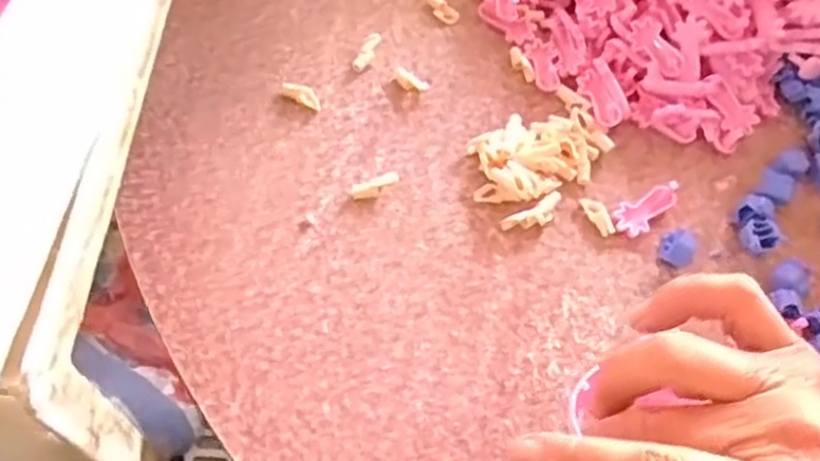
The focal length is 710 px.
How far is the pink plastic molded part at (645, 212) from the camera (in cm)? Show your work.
Endpoints: (610, 217), (679, 185)
True size ~ 4.0 cm
Size in the image = sqrt((679 - 610)**2 + (217 - 185)**2) = 76 px
Distance from the camera = focal length * true size / size in the image = 710 * 4.0 / 76 = 37.4 cm
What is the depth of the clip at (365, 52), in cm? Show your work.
Endpoints: (377, 33), (356, 72)
True size ~ 2.7 cm
Size in the image = sqrt((377 - 356)**2 + (72 - 33)**2) = 44 px
Distance from the camera = focal length * true size / size in the image = 710 * 2.7 / 44 = 43.6 cm
